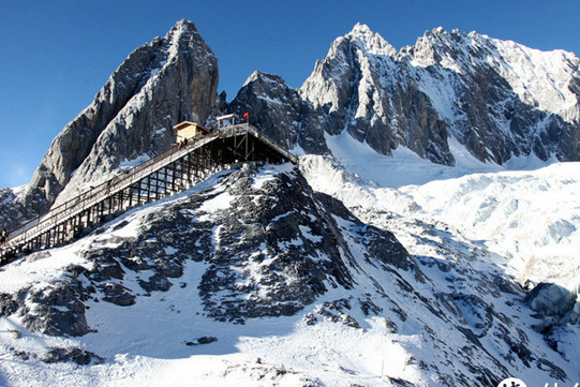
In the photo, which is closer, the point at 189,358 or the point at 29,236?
the point at 189,358

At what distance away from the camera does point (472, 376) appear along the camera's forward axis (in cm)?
3306

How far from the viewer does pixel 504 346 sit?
4995cm

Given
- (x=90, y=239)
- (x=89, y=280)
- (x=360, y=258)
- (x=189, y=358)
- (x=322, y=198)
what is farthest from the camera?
(x=322, y=198)

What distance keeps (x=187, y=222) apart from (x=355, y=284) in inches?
567

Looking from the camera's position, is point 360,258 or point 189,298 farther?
point 360,258

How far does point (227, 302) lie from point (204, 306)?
1.54m

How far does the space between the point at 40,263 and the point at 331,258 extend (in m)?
21.1

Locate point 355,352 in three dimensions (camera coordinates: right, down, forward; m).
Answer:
(3.93, 9.50, 28.17)

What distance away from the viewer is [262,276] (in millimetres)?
34052

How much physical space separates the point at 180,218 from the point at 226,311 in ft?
34.1

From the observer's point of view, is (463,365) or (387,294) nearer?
(463,365)

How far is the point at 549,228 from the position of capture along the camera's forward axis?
2965 inches

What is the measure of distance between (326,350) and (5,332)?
17.1m

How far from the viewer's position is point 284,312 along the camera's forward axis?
3134 centimetres

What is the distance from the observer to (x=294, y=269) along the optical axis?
34697 mm

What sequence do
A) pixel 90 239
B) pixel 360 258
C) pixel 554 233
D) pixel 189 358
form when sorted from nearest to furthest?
pixel 189 358, pixel 90 239, pixel 360 258, pixel 554 233

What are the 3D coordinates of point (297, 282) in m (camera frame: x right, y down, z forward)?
(0.56, 6.36, 33.62)

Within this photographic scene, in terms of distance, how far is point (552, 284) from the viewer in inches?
2470

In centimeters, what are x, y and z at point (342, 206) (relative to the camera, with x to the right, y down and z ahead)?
(740, 182, 6542)

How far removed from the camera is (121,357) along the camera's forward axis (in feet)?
82.6

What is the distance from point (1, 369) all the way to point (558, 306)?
6288cm

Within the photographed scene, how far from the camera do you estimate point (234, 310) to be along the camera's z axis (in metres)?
31.0
